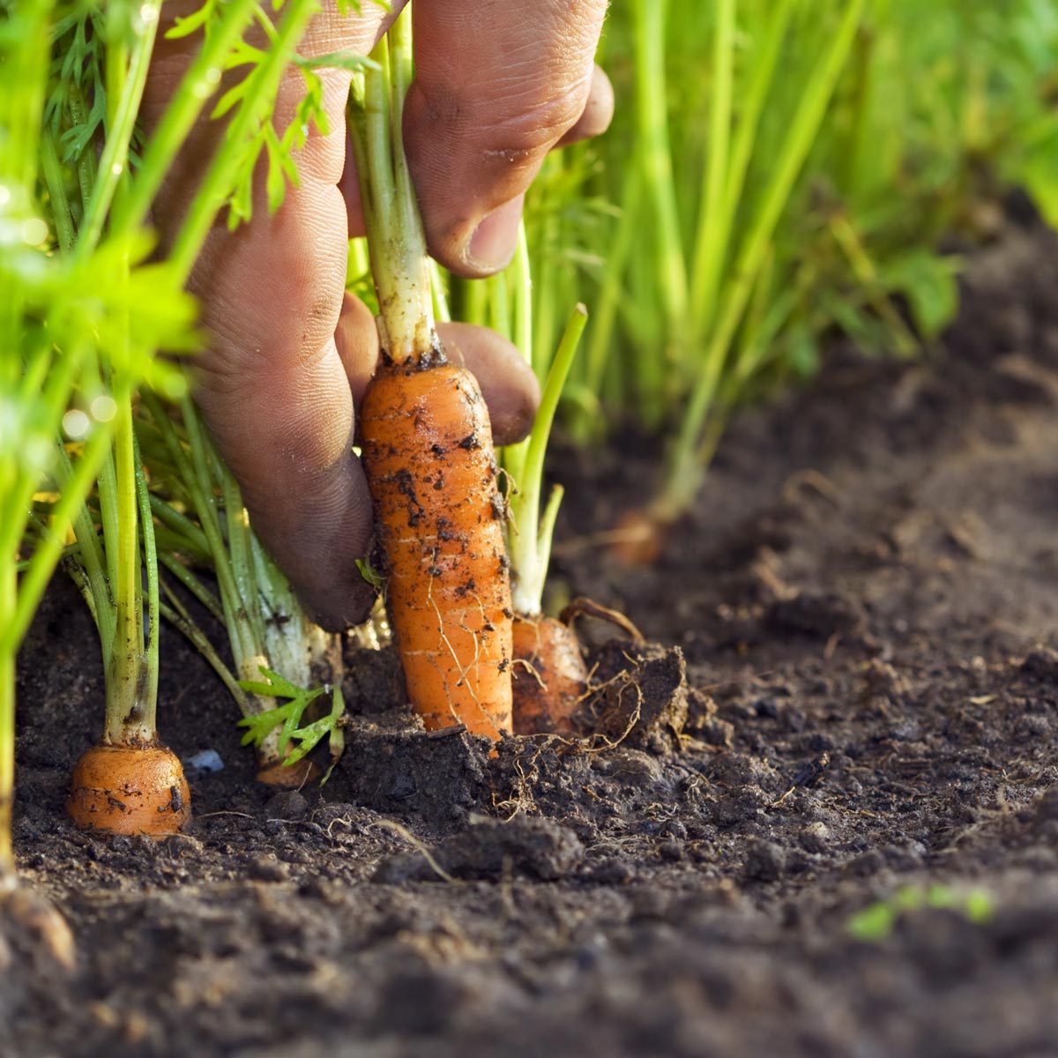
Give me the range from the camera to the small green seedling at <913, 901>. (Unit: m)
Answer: 0.254 m, roughly.
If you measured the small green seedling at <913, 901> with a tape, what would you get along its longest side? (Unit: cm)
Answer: Estimated 2.0 cm.
